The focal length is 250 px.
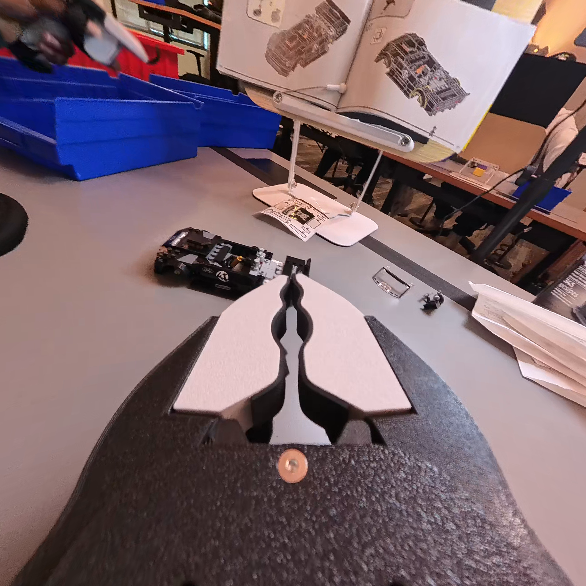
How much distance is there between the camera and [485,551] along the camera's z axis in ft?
0.129

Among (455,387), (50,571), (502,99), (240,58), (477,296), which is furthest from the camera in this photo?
(502,99)

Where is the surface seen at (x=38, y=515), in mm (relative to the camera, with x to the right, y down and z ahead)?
(-126, 111, 122)

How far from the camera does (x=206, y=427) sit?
0.060 m

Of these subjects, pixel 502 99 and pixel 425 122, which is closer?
pixel 425 122

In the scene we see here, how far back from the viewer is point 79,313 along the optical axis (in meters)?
0.208

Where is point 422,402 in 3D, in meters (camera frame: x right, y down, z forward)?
(0.034, 0.029, 0.065)

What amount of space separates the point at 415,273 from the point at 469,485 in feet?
1.300

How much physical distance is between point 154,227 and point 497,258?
121.98 inches

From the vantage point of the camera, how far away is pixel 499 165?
1.337 metres

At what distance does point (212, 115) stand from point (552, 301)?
76.0cm

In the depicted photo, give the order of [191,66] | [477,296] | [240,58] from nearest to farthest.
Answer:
[240,58] < [477,296] < [191,66]

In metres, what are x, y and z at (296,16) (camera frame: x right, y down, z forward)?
(0.005, -0.353, 0.317)

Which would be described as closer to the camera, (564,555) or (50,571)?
(50,571)

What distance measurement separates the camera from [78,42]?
1.106ft

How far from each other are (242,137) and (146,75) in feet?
1.024

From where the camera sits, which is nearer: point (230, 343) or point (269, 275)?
point (230, 343)

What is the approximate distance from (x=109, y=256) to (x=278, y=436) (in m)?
0.251

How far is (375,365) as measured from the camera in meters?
0.076

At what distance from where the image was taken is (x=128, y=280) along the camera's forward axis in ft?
0.813

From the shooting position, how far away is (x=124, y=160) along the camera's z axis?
406mm

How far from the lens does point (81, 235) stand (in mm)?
279

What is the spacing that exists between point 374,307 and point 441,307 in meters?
0.112
